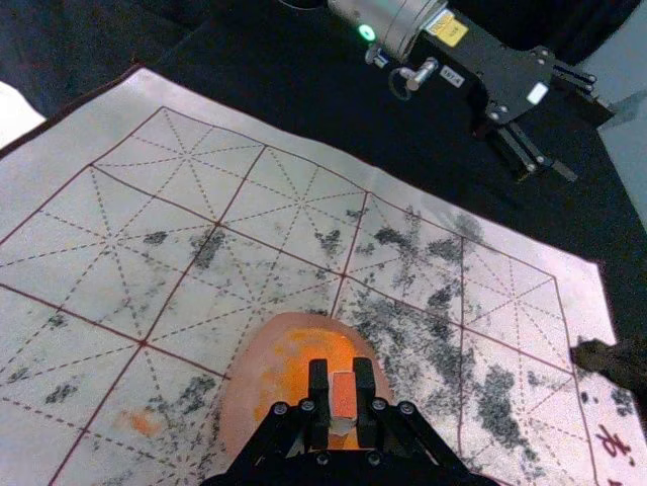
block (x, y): 344,394
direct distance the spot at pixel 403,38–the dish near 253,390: 257 mm
